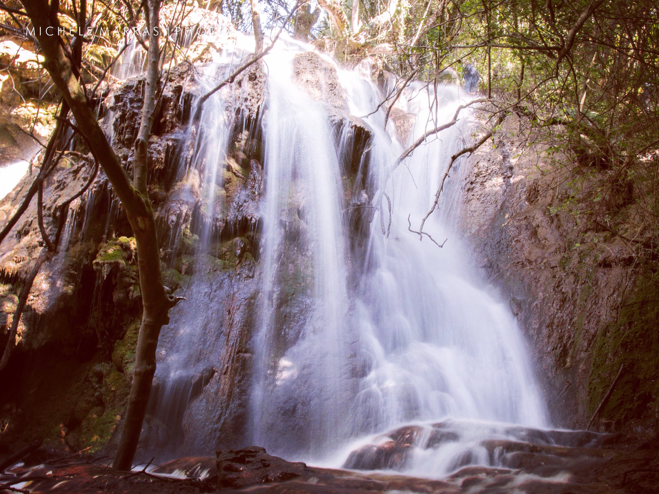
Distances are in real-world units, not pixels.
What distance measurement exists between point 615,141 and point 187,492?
7.20 metres

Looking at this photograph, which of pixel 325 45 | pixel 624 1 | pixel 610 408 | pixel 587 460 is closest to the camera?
pixel 624 1

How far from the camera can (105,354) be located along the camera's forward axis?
7.40 metres

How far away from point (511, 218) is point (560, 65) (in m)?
4.03

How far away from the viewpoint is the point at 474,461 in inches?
196

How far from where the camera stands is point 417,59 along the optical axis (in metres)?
5.15

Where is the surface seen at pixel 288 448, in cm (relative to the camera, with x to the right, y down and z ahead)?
(-61, 304, 613)

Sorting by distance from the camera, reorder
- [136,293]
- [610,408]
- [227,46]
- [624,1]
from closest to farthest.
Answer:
[624,1] → [610,408] → [136,293] → [227,46]

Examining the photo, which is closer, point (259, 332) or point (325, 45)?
point (259, 332)

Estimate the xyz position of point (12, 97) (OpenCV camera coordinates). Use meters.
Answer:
(-9.48, -4.47, 12.19)

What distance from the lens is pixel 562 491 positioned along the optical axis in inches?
149

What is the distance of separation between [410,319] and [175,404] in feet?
15.7

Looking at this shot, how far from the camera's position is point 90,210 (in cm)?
776

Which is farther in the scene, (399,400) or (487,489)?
(399,400)

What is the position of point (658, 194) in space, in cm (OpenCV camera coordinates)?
(422, -68, 523)

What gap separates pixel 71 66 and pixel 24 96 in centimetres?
1267

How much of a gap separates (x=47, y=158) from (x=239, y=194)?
220 inches

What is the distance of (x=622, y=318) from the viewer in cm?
641

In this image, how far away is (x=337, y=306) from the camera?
26.9 ft

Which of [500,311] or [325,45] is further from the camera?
[325,45]

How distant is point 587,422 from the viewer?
6.07m

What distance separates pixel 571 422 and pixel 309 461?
13.2 feet

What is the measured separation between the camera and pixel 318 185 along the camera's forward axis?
952cm
